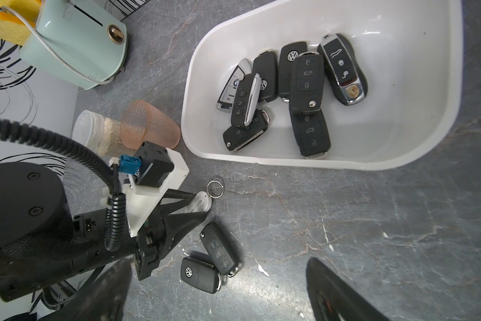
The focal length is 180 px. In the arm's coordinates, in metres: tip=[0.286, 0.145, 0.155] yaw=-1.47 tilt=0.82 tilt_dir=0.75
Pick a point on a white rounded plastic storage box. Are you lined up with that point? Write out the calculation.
White rounded plastic storage box: pixel (405, 36)
Spot straight below the gripper: (287, 222)
Error right in the image ≈ 0.120 m
Error up in the image ≈ 0.170 m
Image right, in the arm's axes = (cos(yaw), sin(yaw)) = (cos(-1.47), sin(-1.47)) = (0.101, -0.995)
Image up, in the arm's axes = (-sin(yaw), cos(yaw)) = (0.995, 0.101)
Move = error right * image right + error up * image up = 0.120 * (0.101, -0.995) + 0.170 * (0.995, 0.101) = (0.181, -0.102) m
Target = tip + move = (0.286, 0.145) + (0.181, -0.102) = (0.467, 0.043) m
Distance to move = sqrt(0.181^2 + (-0.102)^2) = 0.208 m
Lined up (within 0.02 m)? 0.208 >= 0.02, so no
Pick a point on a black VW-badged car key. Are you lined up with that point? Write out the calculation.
Black VW-badged car key: pixel (266, 61)
Spot straight below the gripper: (287, 222)
Error right in the image ≈ -0.014 m
Error up in the image ≈ 0.194 m
Image right, in the arm's axes = (cos(yaw), sin(yaw)) = (cos(-1.47), sin(-1.47)) = (0.101, -0.995)
Image up, in the arm's axes = (-sin(yaw), cos(yaw)) = (0.995, 0.101)
Move = error right * image right + error up * image up = -0.014 * (0.101, -0.995) + 0.194 * (0.995, 0.101) = (0.192, 0.034) m
Target = tip + move = (0.286, 0.145) + (0.192, 0.034) = (0.478, 0.179) m
Distance to move = sqrt(0.192^2 + 0.034^2) = 0.195 m
Lined up (within 0.02 m)? 0.195 >= 0.02, so no
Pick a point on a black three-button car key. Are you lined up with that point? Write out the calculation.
Black three-button car key: pixel (216, 243)
Spot straight below the gripper: (287, 222)
Error right in the image ≈ -0.091 m
Error up in the image ≈ -0.032 m
Image right, in the arm's axes = (cos(yaw), sin(yaw)) = (cos(-1.47), sin(-1.47)) = (0.101, -0.995)
Image up, in the arm's axes = (-sin(yaw), cos(yaw)) = (0.995, 0.101)
Move = error right * image right + error up * image up = -0.091 * (0.101, -0.995) + (-0.032) * (0.995, 0.101) = (-0.041, 0.087) m
Target = tip + move = (0.286, 0.145) + (-0.041, 0.087) = (0.245, 0.232) m
Distance to move = sqrt((-0.041)^2 + 0.087^2) = 0.096 m
Lined up (within 0.02 m)? 0.096 >= 0.02, so no
